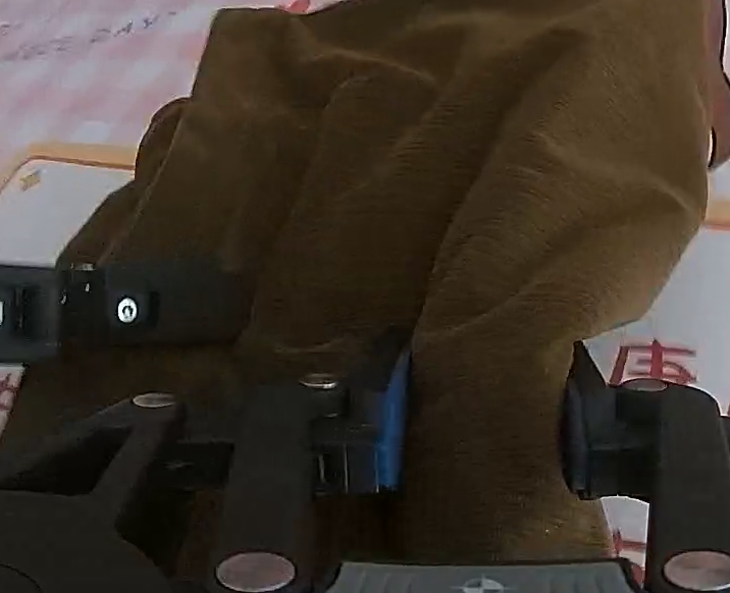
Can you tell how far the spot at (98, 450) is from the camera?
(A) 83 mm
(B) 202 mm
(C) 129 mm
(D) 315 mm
A

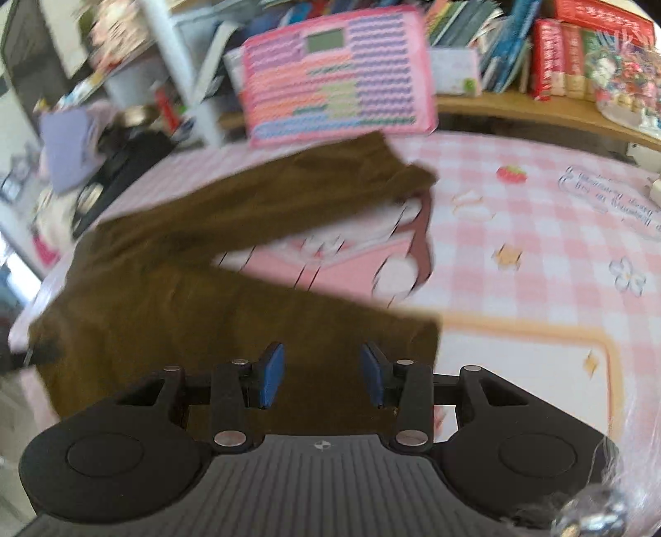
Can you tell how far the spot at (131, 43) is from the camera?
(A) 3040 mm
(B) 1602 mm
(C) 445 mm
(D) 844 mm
C

